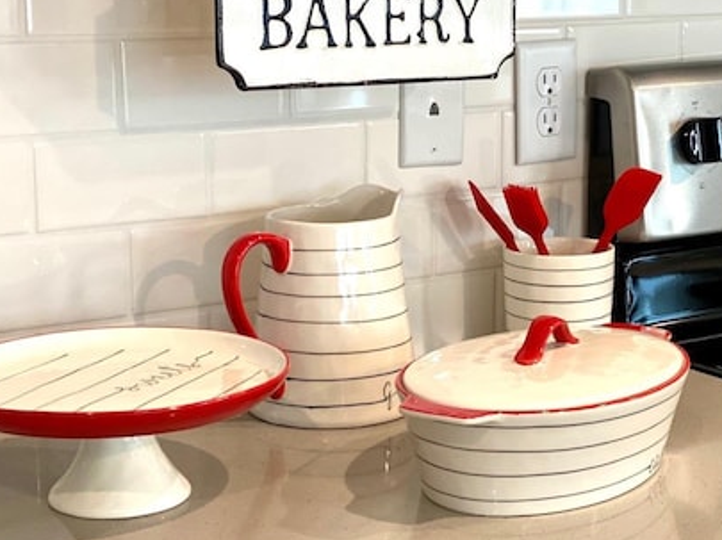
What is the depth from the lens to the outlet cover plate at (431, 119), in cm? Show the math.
Edges: (431, 82), (431, 167)
True span parallel to the image plane ≈ 8.2 cm
Apparent span = 167 − 82 = 85 px
Focal length ≈ 1530 px
Distance from the camera = focal length × true span ÷ apparent span = 1530 × 8.2 ÷ 85 = 147.6 cm
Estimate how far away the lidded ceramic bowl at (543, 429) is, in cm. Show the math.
Edges: (397, 389), (684, 389)
True span parallel to the image plane ≈ 21.0 cm
Apparent span = 684 − 397 = 287 px
Distance from the camera = focal length × true span ÷ apparent span = 1530 × 21.0 ÷ 287 = 112.0 cm
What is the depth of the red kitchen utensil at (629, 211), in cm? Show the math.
Edges: (645, 168), (598, 252)
True span parallel to the image plane ≈ 9.2 cm
Apparent span = √((645 − 598)² + (252 − 168)²) = 96 px
Distance from the camera = focal length × true span ÷ apparent span = 1530 × 9.2 ÷ 96 = 146.6 cm
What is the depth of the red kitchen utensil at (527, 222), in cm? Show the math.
Edges: (516, 184), (543, 255)
True span parallel to the image plane ≈ 7.2 cm
Apparent span = √((543 − 516)² + (255 − 184)²) = 76 px
Distance from the camera = focal length × true span ÷ apparent span = 1530 × 7.2 ÷ 76 = 144.9 cm
